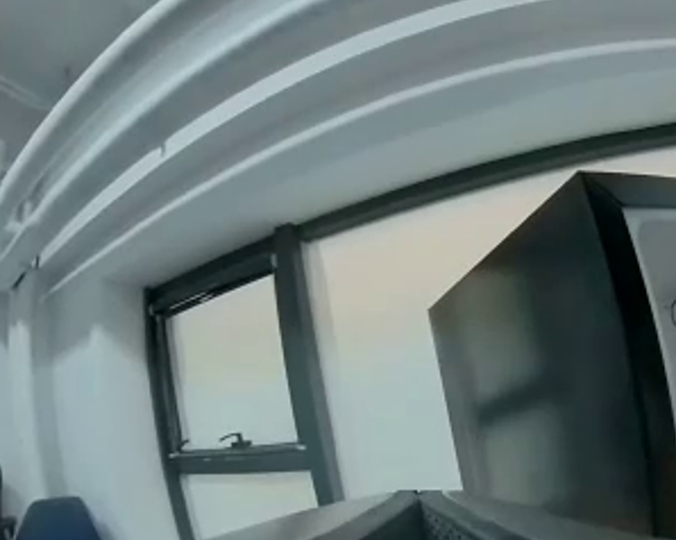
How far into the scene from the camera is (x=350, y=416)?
1157mm

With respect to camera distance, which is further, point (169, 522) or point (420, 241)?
point (169, 522)

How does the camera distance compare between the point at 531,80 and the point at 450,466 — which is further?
the point at 450,466

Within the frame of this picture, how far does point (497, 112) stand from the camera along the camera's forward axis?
34.39 inches

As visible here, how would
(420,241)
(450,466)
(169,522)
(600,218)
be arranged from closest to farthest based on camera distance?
(600,218), (450,466), (420,241), (169,522)

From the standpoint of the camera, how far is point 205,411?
147.3cm

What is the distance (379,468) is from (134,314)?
4.614ft

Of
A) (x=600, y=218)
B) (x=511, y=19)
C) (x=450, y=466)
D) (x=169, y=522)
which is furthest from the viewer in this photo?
(x=169, y=522)

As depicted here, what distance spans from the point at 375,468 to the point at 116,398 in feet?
4.02

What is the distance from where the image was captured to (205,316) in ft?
5.11

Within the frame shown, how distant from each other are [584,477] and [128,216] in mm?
1725

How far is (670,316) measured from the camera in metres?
0.32

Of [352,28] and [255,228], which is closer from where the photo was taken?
[352,28]

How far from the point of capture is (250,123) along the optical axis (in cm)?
114.2

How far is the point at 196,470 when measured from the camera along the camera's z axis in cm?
140.3

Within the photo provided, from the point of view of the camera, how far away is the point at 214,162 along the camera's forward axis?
126.4cm

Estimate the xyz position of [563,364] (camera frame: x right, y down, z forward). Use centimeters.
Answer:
(13.0, 5.2, 16.6)

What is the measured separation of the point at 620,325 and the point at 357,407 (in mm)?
1133

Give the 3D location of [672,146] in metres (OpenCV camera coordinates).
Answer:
(1.122, -0.494, 0.840)

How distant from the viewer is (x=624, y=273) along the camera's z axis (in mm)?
127

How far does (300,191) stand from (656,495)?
3.917 feet

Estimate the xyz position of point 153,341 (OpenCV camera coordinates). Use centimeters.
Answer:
(-95.1, 33.5, 167.5)

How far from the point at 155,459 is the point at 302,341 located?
1.02 metres
